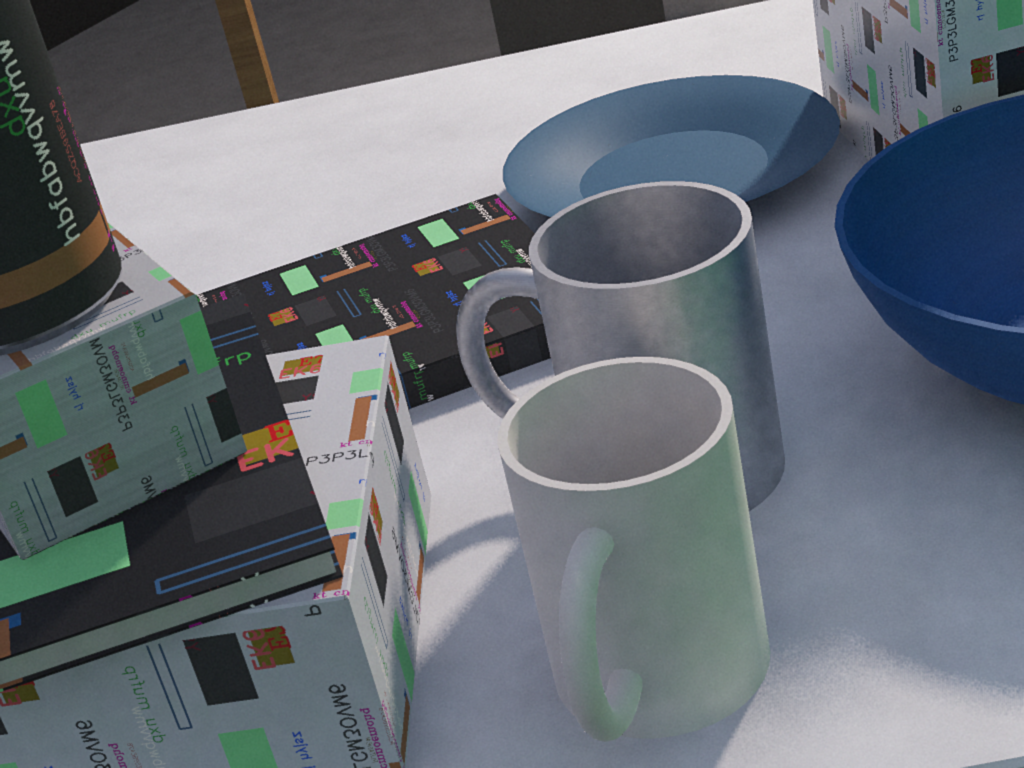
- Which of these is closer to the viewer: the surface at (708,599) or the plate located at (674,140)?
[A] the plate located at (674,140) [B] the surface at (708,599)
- [B] the surface at (708,599)
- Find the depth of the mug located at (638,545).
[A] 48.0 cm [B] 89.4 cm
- [A] 48.0 cm
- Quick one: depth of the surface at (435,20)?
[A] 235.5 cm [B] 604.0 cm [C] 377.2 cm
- [C] 377.2 cm
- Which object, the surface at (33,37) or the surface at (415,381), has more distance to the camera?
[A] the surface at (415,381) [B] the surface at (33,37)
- [A] the surface at (415,381)
